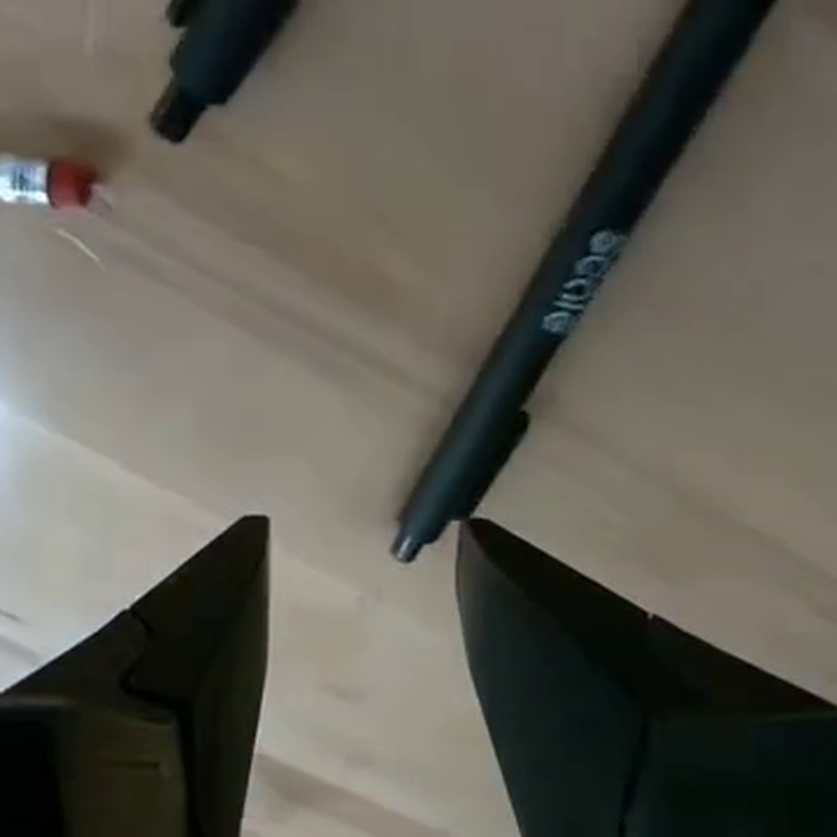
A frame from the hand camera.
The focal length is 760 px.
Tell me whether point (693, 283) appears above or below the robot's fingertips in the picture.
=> above
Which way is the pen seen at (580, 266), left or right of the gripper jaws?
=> right
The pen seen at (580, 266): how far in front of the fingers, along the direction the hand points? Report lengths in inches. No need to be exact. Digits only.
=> 1
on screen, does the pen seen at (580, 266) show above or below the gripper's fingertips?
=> above
